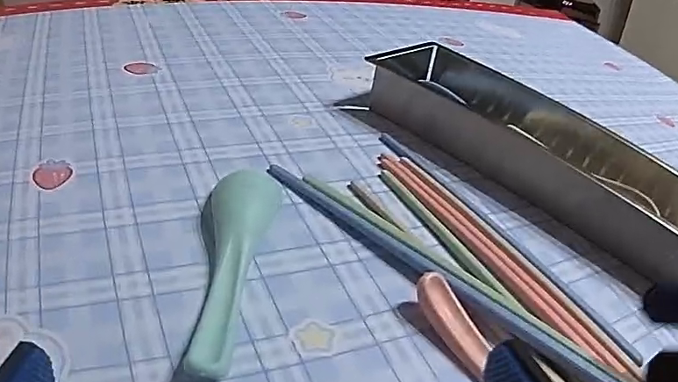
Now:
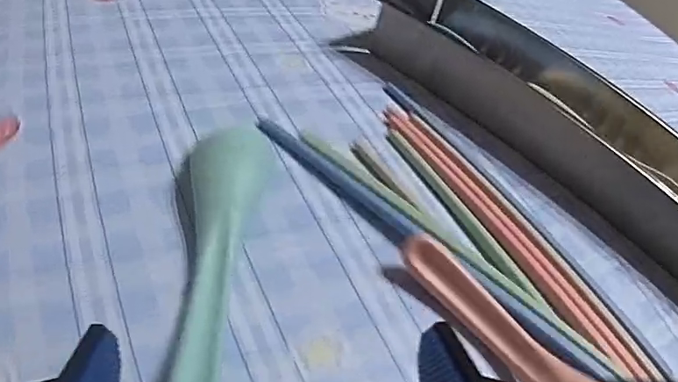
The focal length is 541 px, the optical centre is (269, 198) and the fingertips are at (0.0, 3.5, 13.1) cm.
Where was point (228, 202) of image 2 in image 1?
[242, 226]
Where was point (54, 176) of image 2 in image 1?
[102, 209]
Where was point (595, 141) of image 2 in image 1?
[570, 170]
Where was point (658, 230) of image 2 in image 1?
[631, 241]
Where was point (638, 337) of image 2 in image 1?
[609, 329]
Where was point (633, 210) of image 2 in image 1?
[608, 226]
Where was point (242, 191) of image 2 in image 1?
[252, 218]
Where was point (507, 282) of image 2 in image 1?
[482, 286]
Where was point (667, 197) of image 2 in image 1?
[640, 211]
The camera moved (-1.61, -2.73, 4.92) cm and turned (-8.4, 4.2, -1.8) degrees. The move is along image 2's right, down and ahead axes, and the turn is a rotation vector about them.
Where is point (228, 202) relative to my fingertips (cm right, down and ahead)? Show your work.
In image 1: (242, 226)
Lens distortion: small
Corrected for the turn = (242, 226) rotated by (8.4, -4.2, 1.8) degrees = (202, 145)
Shift in y = 145 - 202 = -57 px
Pixels from centre = 145 - 198 = -53 px
Depth = (focal length × move down - pixels from centre × move ahead) / shift = (541 × (-2.73) - (-53) × 4.92) / (-57) = (-1476.93 - (-260.76)) / (-57) = -1216.17 / (-57) = 21.3 cm
Right of the camera = (x - centre x) × depth / focal length = (228 - 269) × 21.3 / 541 = -1.6 cm
Down from the camera = (y - centre y) × depth / focal length = (202 - 198) × 21.3 / 541 = 0.2 cm
From the fingertips = (right, down, depth) - fingertips = (-1.6, 0.2, 21.3) - (0.0, 3.5, 13.1) = (-1.6, -3.3, 8.2) cm
Would closing now pinch that exact spot? no
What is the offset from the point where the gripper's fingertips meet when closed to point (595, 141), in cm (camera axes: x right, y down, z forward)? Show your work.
In image 1: (570, 170)
Lens distortion: too large to triangulate
Depth by eye ≈ 24.9 cm
Right of the camera ≈ 17.3 cm
Down from the camera ≈ -3.0 cm
From the fingertips = (right, down, depth) - fingertips = (17.3, -3.0, 24.9) - (0.0, 3.5, 13.1) = (17.3, -6.5, 11.8) cm
Would closing now pinch that exact spot? no
